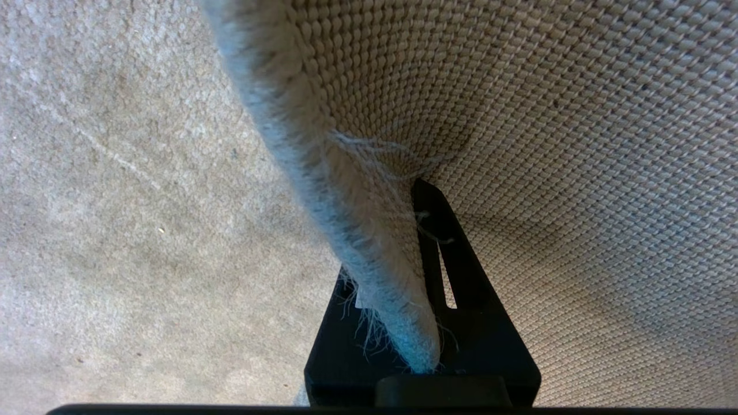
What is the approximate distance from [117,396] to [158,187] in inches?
11.42

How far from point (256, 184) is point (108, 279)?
5.67 inches

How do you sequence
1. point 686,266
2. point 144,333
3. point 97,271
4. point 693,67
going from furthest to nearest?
point 144,333 > point 97,271 > point 686,266 > point 693,67

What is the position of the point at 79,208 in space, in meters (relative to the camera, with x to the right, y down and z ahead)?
(-0.170, 0.002, 0.210)

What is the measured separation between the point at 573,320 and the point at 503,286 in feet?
0.14

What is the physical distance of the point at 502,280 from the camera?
19.6 cm

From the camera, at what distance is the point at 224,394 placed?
365 millimetres

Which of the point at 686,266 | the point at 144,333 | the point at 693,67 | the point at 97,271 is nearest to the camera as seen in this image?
the point at 693,67

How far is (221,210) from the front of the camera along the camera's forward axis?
0.21 meters

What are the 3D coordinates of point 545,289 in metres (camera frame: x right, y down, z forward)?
(0.092, 0.044, 0.191)

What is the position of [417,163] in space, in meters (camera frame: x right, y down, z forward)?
(0.020, -0.019, 0.160)

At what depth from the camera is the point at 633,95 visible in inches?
5.18

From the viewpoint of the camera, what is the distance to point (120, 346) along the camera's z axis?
30.5cm

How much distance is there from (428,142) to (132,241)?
19.5cm

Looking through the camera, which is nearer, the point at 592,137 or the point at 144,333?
the point at 592,137

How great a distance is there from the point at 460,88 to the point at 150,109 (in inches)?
5.62

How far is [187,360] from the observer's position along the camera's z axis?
0.32 metres

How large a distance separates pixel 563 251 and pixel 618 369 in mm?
78

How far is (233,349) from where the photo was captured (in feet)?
1.01

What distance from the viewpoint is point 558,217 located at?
166mm

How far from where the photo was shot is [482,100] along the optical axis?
14.4cm

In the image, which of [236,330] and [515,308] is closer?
[515,308]

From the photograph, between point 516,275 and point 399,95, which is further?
point 516,275
